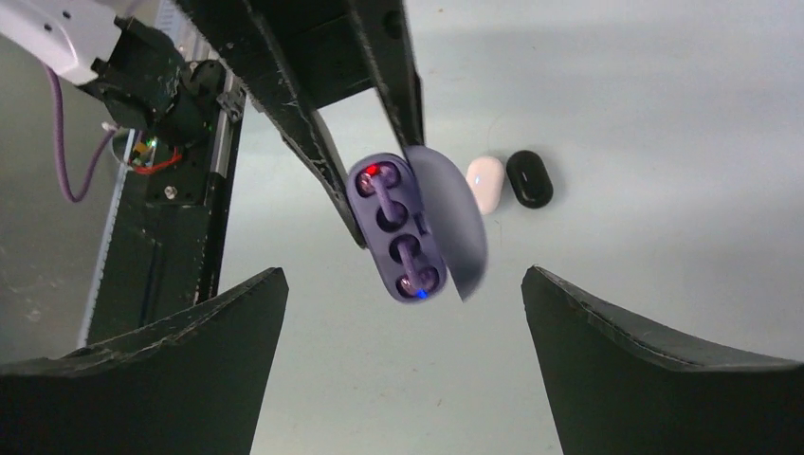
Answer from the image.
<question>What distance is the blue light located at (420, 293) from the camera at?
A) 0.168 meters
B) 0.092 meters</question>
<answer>A</answer>
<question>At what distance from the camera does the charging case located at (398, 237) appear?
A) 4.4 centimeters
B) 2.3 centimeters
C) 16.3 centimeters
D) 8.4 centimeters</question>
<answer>C</answer>
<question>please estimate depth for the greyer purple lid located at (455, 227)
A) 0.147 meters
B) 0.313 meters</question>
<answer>A</answer>
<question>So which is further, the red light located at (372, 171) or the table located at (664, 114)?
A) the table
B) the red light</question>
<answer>A</answer>
